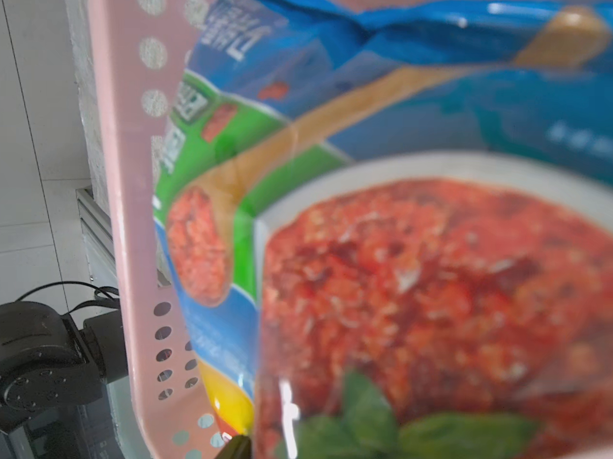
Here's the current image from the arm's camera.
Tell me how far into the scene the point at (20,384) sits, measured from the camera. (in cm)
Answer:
26.2
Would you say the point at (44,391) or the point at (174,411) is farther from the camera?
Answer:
point at (44,391)
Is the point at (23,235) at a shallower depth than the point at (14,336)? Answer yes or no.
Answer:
No.
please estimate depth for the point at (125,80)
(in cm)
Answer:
14.1
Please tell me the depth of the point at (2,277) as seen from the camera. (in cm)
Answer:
55.2
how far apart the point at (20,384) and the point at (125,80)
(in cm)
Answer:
25.1
